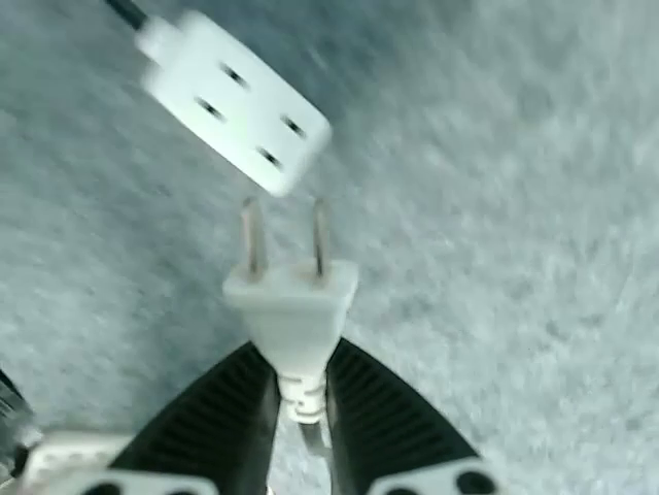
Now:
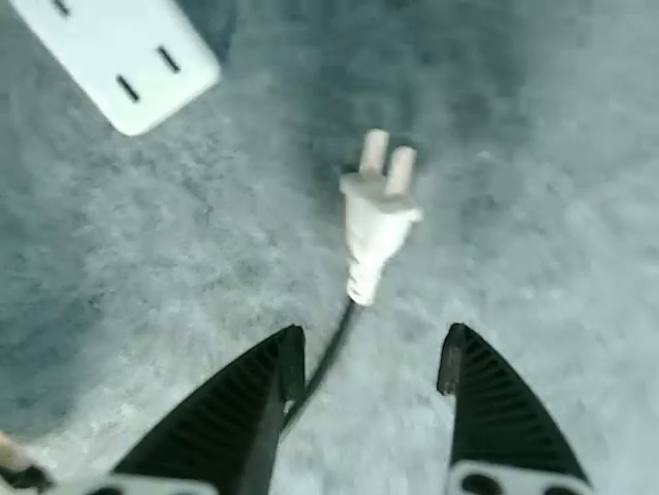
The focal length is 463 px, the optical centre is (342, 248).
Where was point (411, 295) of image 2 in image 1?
[523, 279]
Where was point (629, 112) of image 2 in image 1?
out of view
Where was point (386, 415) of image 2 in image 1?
[526, 388]
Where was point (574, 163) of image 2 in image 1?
[640, 131]
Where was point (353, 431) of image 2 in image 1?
[500, 409]
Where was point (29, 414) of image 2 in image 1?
hidden
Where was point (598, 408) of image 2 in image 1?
out of view
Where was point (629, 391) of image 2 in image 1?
out of view
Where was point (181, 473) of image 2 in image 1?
on the gripper
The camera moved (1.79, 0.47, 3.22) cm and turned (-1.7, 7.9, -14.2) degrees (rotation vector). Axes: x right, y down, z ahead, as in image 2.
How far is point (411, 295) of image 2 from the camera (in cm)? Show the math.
In image 1: (523, 279)
Lens distortion: small
Without the rotation = (523, 279) rotated by (1.7, -7.9, 14.2) degrees = (442, 298)
Shift in x = 442 - 411 = 31 px
Pixels from centre = 442 - 342 = 100 px
Depth = (focal length * move right - pixels from centre * move ahead) / shift = (463 * 1.79 - 100 * 3.22) / 31 = (828.77 - 322) / 31 = 506.77 / 31 = 16.3 cm
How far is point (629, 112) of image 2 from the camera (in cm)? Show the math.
In image 1: out of view, so can't triangulate
Depth ~ 14.4 cm
